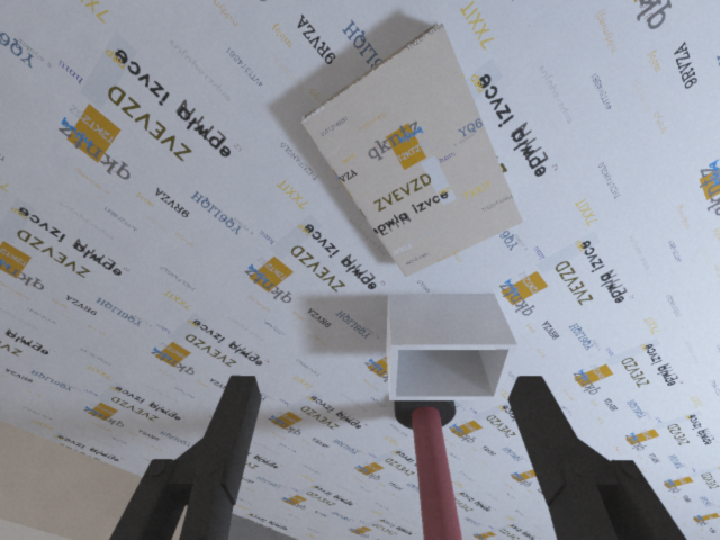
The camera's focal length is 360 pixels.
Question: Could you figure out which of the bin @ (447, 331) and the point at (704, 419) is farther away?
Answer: My answer is the point at (704, 419).

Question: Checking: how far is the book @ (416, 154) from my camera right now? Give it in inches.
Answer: I'd estimate 12 in.

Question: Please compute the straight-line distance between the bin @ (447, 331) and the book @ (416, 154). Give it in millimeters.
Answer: Looks like 179 mm.

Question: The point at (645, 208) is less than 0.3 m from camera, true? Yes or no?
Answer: no

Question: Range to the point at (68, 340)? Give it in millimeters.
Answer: Close to 475 mm.

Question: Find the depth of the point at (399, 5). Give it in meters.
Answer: Close to 0.26 m.

